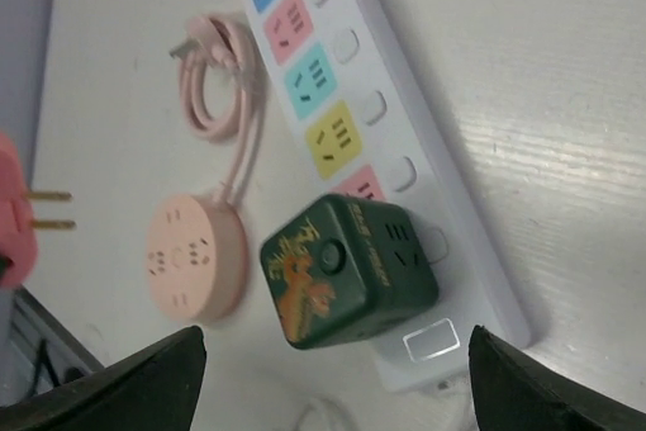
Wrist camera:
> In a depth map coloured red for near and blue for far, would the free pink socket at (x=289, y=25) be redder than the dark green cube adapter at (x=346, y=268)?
no
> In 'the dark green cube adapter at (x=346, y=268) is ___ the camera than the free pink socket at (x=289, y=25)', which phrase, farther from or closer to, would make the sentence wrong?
farther from
